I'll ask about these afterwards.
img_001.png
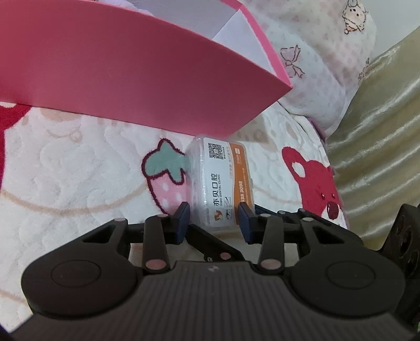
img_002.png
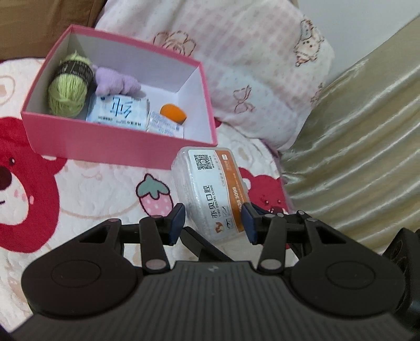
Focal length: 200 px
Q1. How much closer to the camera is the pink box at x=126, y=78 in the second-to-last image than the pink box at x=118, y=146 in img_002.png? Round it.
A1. 0.12 metres

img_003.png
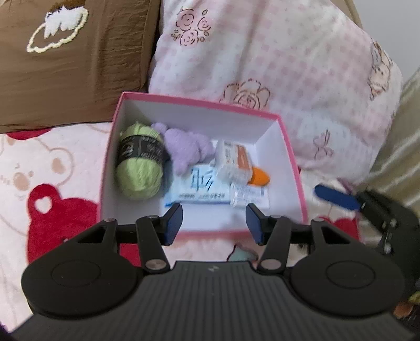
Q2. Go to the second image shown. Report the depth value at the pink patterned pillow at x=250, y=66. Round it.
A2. roughly 0.41 metres

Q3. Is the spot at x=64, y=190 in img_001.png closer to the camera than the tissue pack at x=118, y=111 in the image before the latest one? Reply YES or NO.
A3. YES

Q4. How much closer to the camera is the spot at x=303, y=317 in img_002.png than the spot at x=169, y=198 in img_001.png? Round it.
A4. 0.13 metres

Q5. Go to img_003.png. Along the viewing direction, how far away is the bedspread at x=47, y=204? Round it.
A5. roughly 0.24 metres

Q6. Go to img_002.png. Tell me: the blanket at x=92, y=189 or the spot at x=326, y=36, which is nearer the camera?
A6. the blanket at x=92, y=189

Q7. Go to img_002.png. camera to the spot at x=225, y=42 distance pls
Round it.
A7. roughly 0.37 metres

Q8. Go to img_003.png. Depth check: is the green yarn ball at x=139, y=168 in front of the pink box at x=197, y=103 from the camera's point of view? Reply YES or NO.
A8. YES

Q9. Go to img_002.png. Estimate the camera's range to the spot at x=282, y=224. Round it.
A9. roughly 0.09 metres

